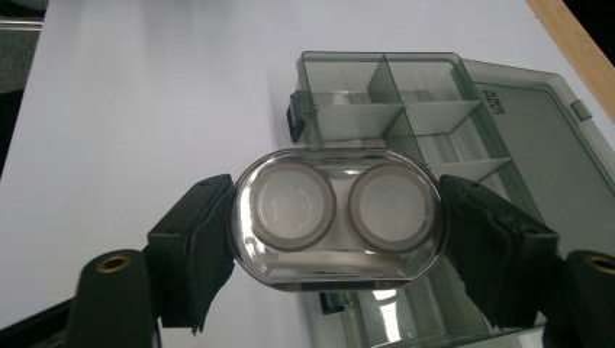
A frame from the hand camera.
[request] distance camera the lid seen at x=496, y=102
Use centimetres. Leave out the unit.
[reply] 26.9
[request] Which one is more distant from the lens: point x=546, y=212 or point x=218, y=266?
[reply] point x=546, y=212
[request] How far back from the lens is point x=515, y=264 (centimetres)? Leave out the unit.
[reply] 6.3
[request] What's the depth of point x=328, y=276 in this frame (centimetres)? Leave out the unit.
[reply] 7.4
